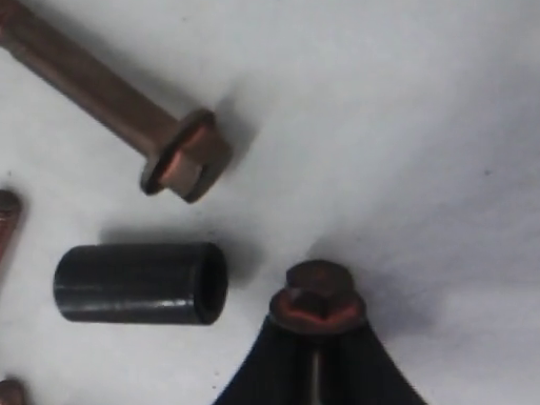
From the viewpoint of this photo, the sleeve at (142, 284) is 0.110 metres away.
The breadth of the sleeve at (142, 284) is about 0.017 metres.
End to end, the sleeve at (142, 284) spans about 0.037 metres.
